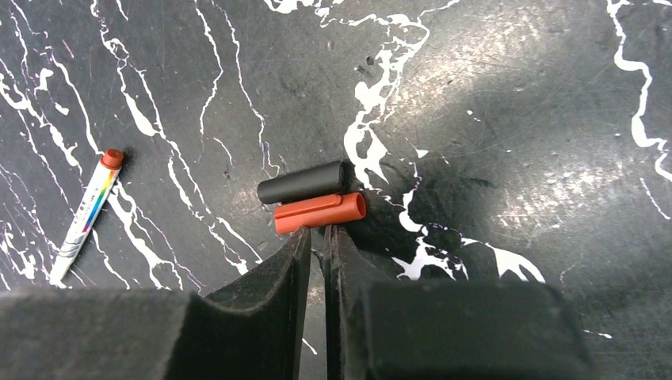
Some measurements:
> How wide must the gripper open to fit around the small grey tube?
1.2 centimetres
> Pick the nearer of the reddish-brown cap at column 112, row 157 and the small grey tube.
the small grey tube
